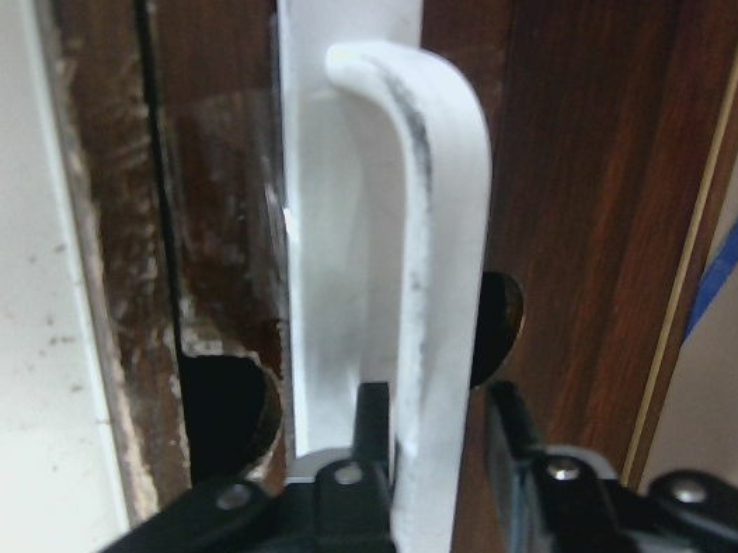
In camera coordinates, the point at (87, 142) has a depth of 10.4 cm.
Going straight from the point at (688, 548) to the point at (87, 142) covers 11.2 cm.
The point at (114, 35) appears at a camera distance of 9.9 cm.
